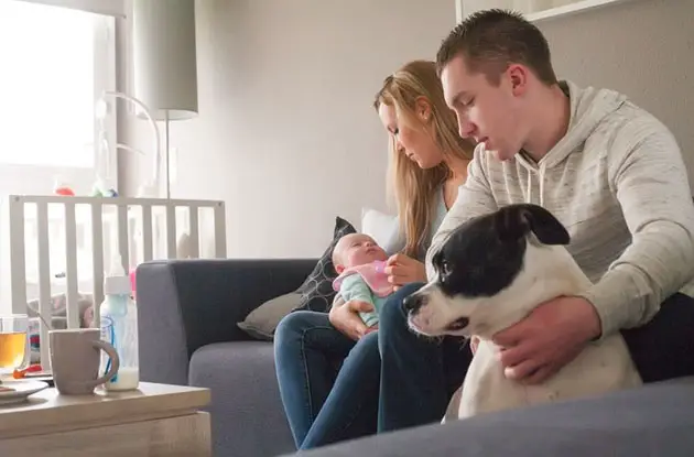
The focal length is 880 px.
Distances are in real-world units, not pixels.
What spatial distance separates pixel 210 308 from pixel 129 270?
120cm

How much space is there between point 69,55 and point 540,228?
11.7 feet

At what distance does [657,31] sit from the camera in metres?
2.02

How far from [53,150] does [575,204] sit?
10.8ft

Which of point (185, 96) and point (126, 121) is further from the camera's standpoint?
point (126, 121)

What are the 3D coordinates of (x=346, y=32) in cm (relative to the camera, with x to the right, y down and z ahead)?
(0, -69, 309)

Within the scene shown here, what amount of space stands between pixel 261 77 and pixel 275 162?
0.37 m

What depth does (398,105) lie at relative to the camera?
6.61 ft

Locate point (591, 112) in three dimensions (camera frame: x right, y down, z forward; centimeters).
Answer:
(38, -18, 135)

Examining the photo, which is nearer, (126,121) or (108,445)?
(108,445)

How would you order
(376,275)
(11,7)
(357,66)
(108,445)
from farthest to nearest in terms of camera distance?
1. (11,7)
2. (357,66)
3. (376,275)
4. (108,445)

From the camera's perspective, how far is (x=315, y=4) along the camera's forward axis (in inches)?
127

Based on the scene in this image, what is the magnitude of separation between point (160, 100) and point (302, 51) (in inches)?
25.4

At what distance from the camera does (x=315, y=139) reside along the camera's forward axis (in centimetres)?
323

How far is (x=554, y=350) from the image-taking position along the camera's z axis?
105 cm

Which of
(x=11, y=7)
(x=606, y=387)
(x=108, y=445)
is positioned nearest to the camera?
(x=606, y=387)

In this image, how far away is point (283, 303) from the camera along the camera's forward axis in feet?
7.64

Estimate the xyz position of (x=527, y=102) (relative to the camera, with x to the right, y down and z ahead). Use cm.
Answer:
(28, -20, 136)

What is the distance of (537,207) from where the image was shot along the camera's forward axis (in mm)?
1127

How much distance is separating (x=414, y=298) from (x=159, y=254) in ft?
9.36

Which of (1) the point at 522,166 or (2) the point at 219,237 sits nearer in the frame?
(1) the point at 522,166

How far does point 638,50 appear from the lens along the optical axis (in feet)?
6.72

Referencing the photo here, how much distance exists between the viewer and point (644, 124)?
129cm
